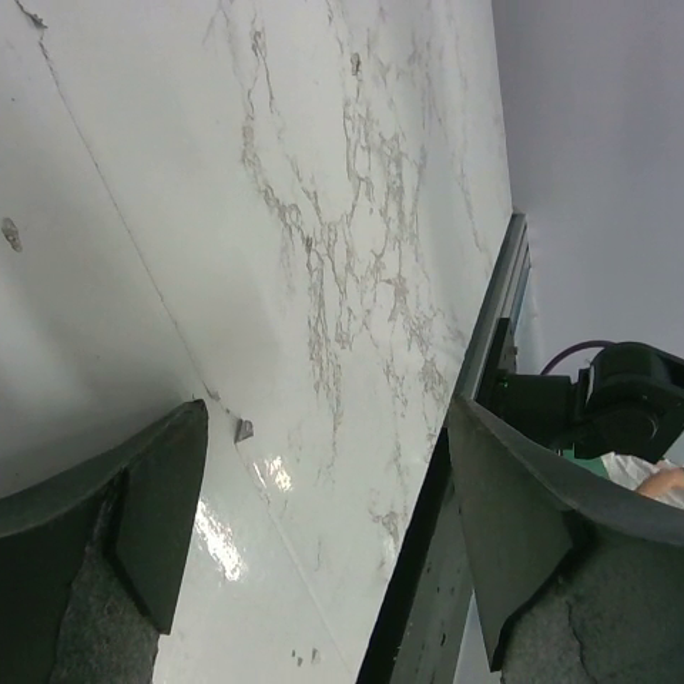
**Question:** Is the marble on the left or right of the gripper as seen in the photo?
**Answer:** left

**Question:** What's the z-distance of the marble from the camera, in mm?
**Answer:** 178 mm

